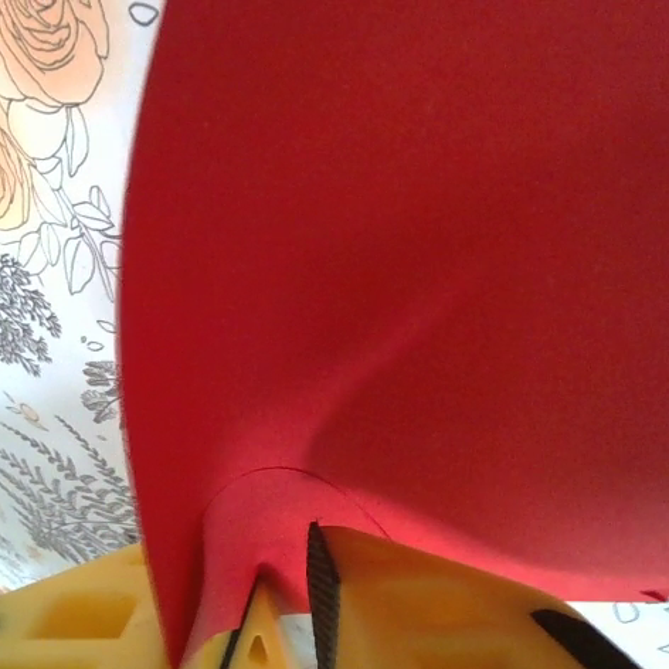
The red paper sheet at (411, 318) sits 4.7 centimetres from the gripper's fingertips.
